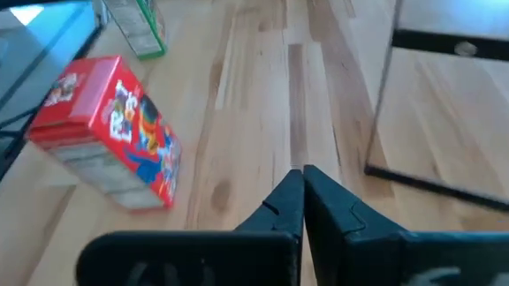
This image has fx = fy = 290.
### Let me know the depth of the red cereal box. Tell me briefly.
18.0 cm, roughly.

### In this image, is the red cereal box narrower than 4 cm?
no

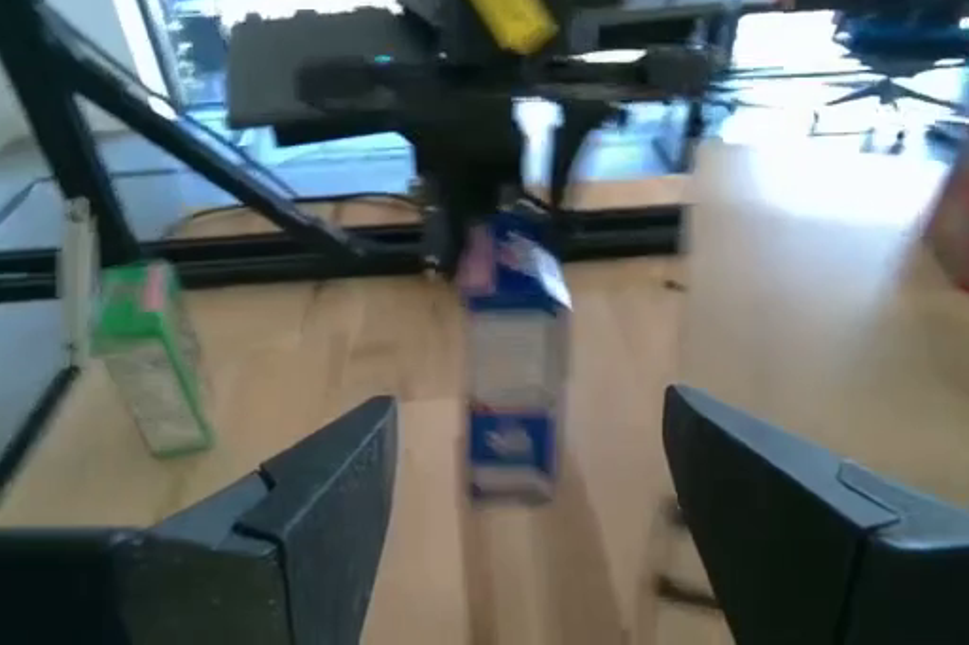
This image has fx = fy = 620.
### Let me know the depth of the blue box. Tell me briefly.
25.8 cm, roughly.

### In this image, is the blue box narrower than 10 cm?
yes

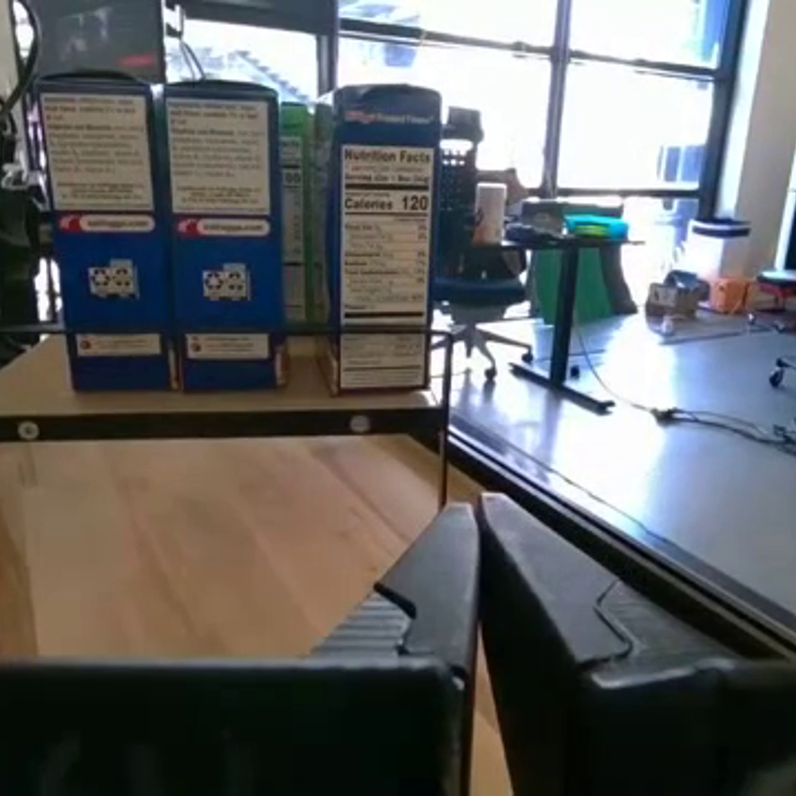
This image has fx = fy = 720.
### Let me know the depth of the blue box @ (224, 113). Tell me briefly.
26.7 cm, roughly.

